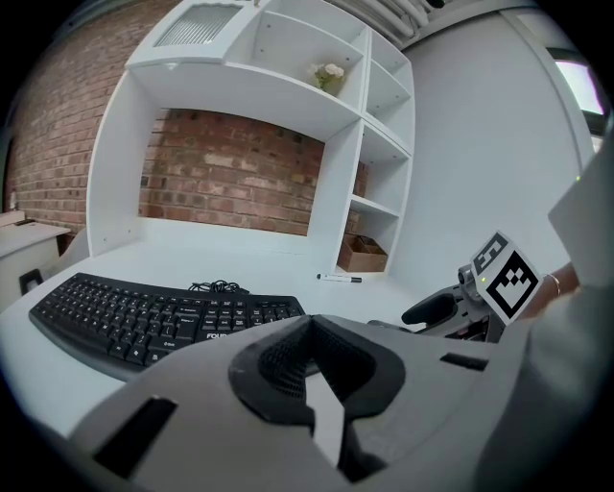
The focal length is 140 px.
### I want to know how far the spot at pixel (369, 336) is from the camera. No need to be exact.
approximately 7cm

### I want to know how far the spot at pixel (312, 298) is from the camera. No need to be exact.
approximately 30cm

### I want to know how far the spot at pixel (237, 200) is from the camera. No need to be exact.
approximately 55cm

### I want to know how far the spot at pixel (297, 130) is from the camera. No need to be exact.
approximately 49cm

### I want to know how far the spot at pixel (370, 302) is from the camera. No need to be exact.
approximately 33cm

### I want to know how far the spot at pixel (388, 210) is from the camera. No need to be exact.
approximately 47cm

